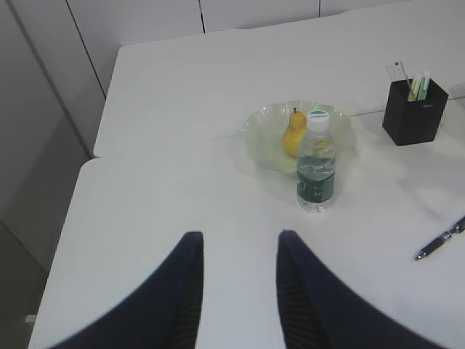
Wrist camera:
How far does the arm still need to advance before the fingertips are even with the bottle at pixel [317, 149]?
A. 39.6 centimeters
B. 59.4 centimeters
A
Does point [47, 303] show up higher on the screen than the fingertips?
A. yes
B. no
B
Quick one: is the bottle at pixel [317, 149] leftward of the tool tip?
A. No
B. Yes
A
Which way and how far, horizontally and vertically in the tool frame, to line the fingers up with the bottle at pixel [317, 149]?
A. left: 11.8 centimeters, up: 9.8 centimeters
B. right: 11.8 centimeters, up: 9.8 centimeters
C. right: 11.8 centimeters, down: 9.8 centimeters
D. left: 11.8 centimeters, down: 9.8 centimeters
C
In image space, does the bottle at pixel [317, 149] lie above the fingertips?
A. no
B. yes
B
